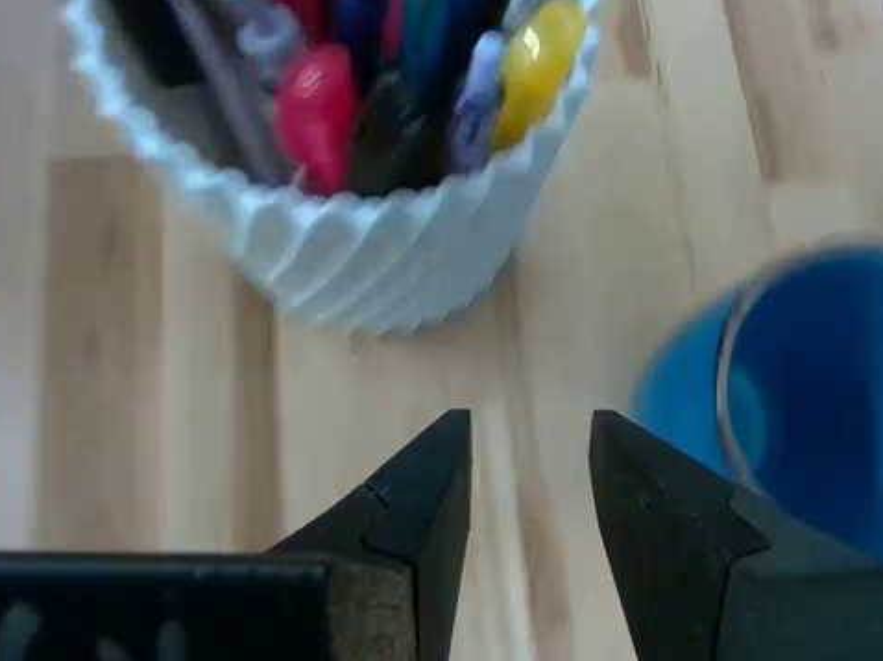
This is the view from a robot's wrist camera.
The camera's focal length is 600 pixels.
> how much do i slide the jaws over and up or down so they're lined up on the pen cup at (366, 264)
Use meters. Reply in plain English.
The move is 0.040 metres left and 0.020 metres up.
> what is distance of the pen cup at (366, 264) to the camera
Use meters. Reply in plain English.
Roughly 0.150 metres.
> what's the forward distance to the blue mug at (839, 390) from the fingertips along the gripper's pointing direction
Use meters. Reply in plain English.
0.092 metres from the fingertips.
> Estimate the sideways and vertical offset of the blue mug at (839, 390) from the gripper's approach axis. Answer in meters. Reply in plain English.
The alignment correction needed for the blue mug at (839, 390) in the end effector's frame is 0.113 metres right and 0.034 metres down.
